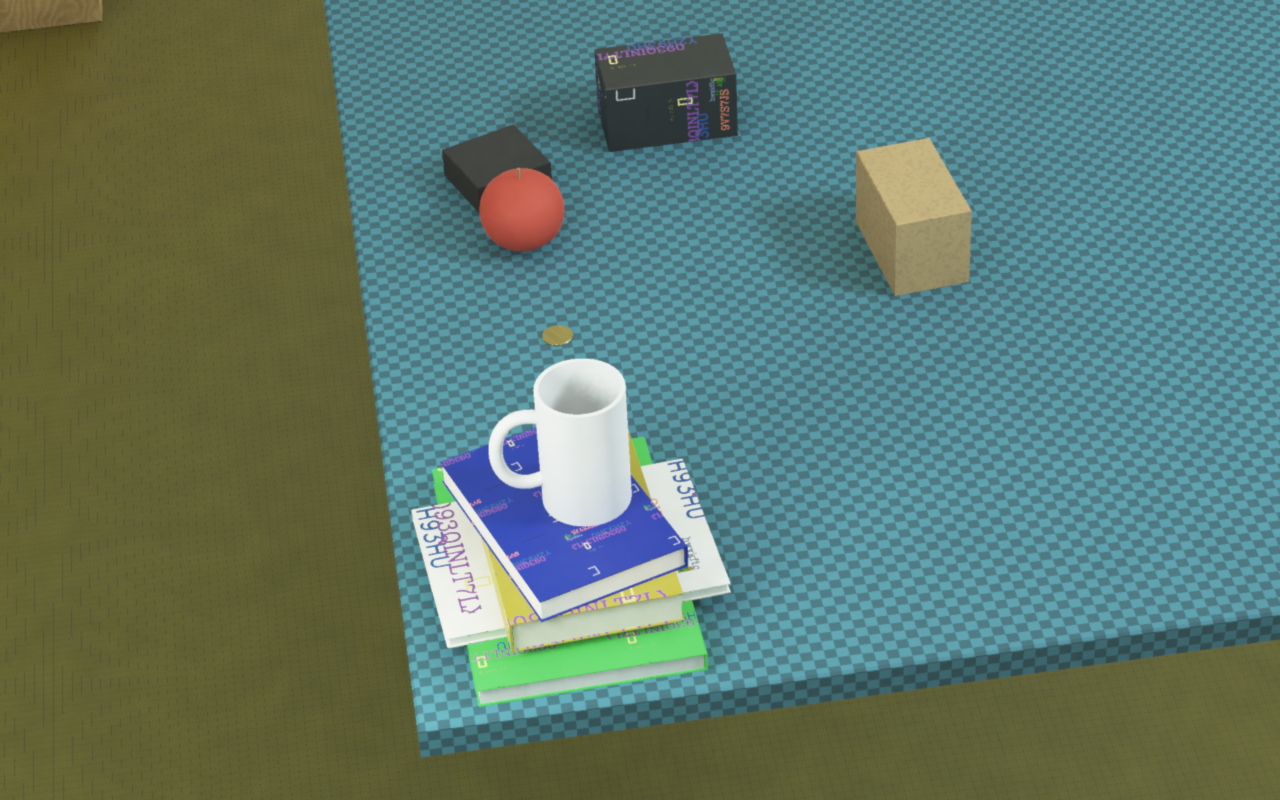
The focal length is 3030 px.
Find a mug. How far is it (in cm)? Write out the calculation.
Pixel: (575, 442)
Edges: (554, 365), (563, 522)
Size in pixels = sqrt((563 - 554)**2 + (522 - 365)**2) = 157 px
Real size ~ 11.6 cm
Depth = focal length * real size / size in pixels = 3030 * 11.6 / 157 = 223.9 cm
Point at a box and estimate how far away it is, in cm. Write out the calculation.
Pixel: (913, 216)
Edges: (899, 143), (928, 289)
Size in pixels = sqrt((928 - 899)**2 + (289 - 143)**2) = 149 px
Real size ~ 13.0 cm
Depth = focal length * real size / size in pixels = 3030 * 13.0 / 149 = 264.4 cm
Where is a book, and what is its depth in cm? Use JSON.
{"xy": [555, 547], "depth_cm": 220.0}
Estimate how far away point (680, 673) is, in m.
2.200
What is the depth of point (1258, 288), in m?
2.516
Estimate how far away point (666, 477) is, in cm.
232.6
